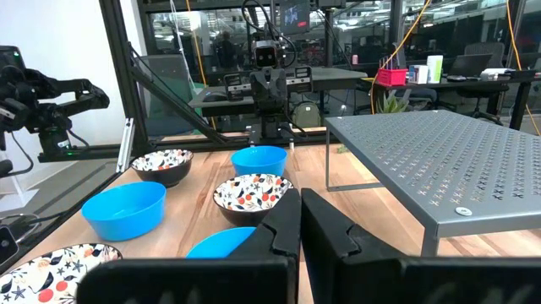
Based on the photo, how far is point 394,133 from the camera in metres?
0.372

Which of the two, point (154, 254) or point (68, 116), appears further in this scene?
point (68, 116)

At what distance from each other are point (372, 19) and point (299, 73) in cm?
294.9

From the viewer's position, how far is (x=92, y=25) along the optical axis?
281.7 cm

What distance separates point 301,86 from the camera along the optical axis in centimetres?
59.0

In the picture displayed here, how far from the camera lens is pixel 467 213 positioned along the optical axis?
0.606 ft

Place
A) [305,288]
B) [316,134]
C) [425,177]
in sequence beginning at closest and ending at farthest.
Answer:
[425,177] → [305,288] → [316,134]

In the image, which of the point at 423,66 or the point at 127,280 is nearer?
the point at 127,280

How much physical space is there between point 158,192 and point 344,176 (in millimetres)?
359

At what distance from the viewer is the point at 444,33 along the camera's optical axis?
3.085m

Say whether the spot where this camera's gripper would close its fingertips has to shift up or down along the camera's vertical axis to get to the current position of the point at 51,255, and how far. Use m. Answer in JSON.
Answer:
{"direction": "down", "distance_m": 0.092}

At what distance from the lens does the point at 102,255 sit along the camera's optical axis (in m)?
0.299

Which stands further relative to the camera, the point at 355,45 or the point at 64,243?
the point at 355,45

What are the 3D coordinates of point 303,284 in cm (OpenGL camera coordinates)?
(3.1, -14.7, -30.6)

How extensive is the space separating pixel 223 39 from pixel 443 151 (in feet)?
10.256

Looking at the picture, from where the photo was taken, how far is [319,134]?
2.683 feet

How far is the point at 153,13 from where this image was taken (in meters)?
2.967

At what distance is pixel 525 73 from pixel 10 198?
449.8cm

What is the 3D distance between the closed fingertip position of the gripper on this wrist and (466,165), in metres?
0.230

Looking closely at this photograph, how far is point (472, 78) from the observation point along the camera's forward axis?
2.097m

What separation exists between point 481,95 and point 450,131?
2.729 metres

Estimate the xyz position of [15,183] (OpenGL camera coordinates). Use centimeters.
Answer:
(-258.9, -29.5, -269.1)

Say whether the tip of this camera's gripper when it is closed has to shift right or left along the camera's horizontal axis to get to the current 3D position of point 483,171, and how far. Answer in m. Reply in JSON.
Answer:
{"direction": "right", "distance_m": 0.177}

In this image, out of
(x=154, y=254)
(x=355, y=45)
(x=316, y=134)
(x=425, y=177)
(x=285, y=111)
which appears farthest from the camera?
(x=355, y=45)

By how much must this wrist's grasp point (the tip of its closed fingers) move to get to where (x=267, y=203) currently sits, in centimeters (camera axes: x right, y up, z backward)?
(-2.4, -6.2, -34.1)

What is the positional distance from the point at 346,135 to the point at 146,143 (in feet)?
1.966

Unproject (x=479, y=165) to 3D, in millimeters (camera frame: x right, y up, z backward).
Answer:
(195, -11, -260)
